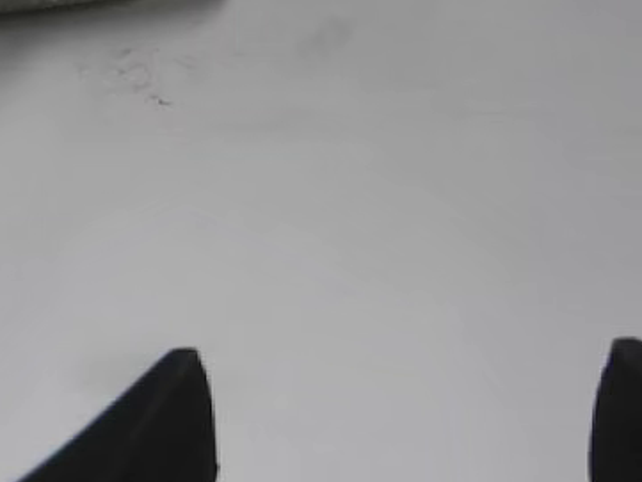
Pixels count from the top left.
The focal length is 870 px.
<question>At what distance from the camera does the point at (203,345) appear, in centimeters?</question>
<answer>36.5 centimeters</answer>
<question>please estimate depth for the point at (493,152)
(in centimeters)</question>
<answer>43.4 centimeters</answer>
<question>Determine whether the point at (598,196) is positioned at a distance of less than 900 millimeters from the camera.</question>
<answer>yes</answer>
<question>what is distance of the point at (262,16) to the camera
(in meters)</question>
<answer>0.497 meters</answer>
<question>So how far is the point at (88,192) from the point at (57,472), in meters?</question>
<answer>0.339 meters</answer>
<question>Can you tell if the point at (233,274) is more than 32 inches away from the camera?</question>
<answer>no</answer>
